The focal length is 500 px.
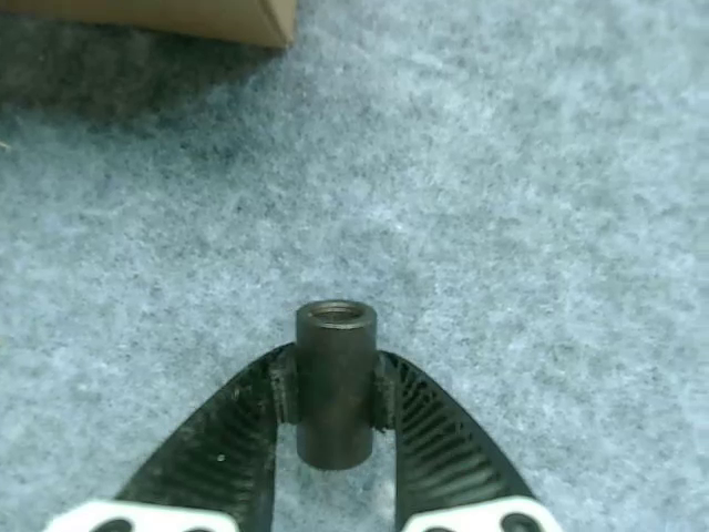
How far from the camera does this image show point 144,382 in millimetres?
140

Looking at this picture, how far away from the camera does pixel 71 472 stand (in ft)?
0.469

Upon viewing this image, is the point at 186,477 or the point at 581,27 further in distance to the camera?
the point at 581,27

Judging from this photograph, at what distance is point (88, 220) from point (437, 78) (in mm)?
101

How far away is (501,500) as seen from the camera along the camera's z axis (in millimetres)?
78

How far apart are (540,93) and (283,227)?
2.95 inches

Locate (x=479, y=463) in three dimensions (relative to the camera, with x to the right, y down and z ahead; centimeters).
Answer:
(1.9, 3.4, 8.6)

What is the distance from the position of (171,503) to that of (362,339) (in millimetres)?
48

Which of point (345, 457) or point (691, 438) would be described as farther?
point (691, 438)

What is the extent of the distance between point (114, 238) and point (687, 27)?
15.9 centimetres

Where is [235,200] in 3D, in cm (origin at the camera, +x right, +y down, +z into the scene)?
(-3.6, -1.8, 13.4)

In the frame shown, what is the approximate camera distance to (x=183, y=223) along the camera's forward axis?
136 millimetres

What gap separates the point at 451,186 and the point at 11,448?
0.145 metres

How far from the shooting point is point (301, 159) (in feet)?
0.435

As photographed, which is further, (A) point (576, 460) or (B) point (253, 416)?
(A) point (576, 460)

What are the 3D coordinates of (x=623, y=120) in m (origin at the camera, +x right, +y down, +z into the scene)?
(0.065, -0.037, 0.127)

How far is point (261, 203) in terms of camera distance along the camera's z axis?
134mm

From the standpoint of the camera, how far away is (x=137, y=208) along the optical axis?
0.136 metres

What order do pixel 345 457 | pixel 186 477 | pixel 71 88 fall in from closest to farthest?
pixel 186 477, pixel 345 457, pixel 71 88

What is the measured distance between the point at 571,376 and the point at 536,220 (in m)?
0.043

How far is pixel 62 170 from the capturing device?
136 mm

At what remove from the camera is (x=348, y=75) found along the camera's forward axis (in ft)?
0.427

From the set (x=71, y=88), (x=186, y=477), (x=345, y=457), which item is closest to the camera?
(x=186, y=477)
